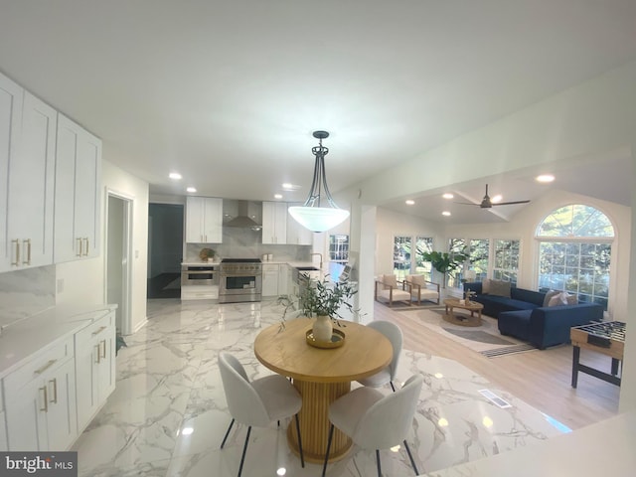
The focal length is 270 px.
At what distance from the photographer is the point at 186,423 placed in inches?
86.7

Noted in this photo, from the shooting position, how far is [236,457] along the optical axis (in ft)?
6.18

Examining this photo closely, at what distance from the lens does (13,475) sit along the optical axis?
1288 mm

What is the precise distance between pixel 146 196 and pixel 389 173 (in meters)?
3.90

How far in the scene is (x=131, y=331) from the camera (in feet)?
13.0

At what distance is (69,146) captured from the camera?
77.0 inches

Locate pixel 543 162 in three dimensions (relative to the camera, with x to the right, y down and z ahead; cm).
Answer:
(133, -45, 158)

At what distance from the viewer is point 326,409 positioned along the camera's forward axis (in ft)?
6.41

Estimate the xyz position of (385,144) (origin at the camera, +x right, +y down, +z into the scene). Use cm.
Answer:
(60, -83, 236)

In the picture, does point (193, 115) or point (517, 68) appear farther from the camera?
point (193, 115)

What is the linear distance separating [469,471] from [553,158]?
5.35 feet

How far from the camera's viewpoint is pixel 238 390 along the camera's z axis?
164 centimetres

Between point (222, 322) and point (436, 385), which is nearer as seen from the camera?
point (436, 385)

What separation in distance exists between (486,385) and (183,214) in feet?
22.3

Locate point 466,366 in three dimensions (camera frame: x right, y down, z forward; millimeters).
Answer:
(1926, 1655, 3447)

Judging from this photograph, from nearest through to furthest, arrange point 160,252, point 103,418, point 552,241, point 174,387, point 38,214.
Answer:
point 38,214 → point 103,418 → point 174,387 → point 552,241 → point 160,252

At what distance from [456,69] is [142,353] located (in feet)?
14.0

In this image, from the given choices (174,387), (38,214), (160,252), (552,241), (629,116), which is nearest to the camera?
(629,116)

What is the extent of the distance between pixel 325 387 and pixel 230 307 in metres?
4.16

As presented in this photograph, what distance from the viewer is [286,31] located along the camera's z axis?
42.3 inches

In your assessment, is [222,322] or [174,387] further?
[222,322]

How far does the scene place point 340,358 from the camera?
1.85 meters

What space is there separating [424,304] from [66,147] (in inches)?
290
